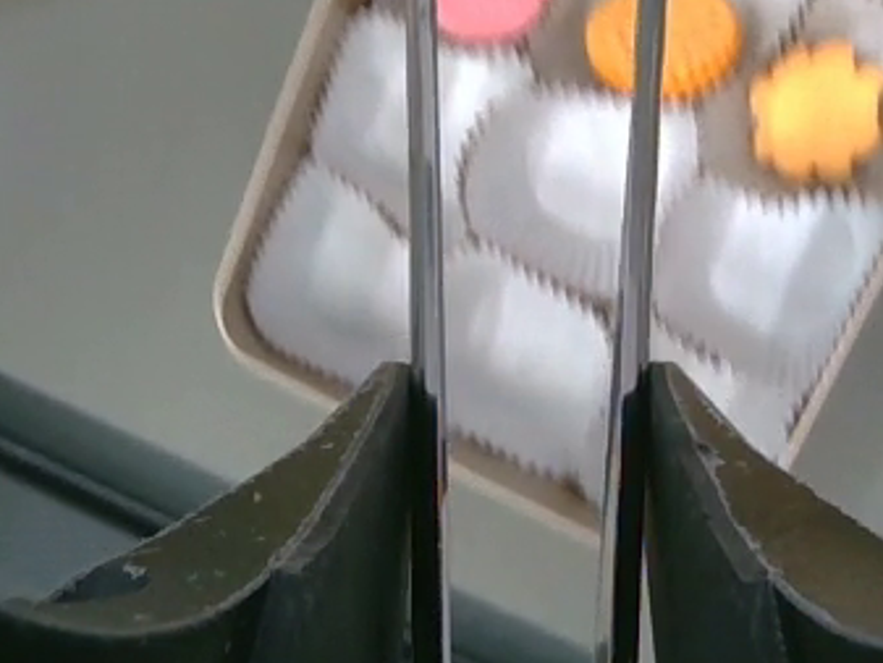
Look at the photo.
How far forward of the tool tip is the scalloped orange cookie at <816, 103>, along the tool axis?

15.8 cm

What's the lateral misalignment of the tray at <323, 218> relative to the jaws?

7.9 cm to the left

How far in front of the tool tip does the tray at <323, 218> sit along the tool axis, ignoring sideways offset?

16.1 cm

The scalloped orange cookie at <816, 103> sits on which side of the fingers, left or right?

right

